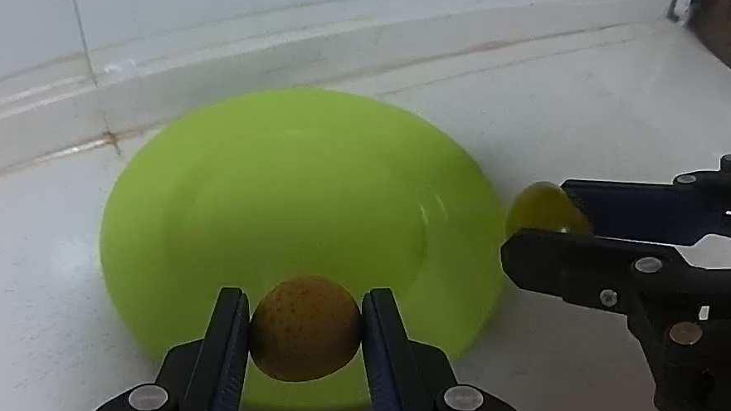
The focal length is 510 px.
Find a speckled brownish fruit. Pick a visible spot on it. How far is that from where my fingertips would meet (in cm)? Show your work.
Where the fingertips would meet: pixel (303, 305), depth ~ 13.1 cm
Speckled brownish fruit: pixel (307, 329), depth ~ 10.6 cm
Ahead = object depth - fingertip depth = 10.6 - 13.1 = -2.5 cm
Right of the fingertips ~ 0.1 cm
Down from the fingertips ~ -0.1 cm
Total distance = sqrt(ahead**2 + right**2 + down**2) = sqrt((-2.5)**2 + 0.1**2 + (-0.1)**2) = 2.5 cm
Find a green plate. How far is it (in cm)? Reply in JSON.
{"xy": [228, 192], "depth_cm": 29.6}
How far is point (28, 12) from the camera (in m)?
0.270
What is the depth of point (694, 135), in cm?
37.0
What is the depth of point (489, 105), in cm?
38.1
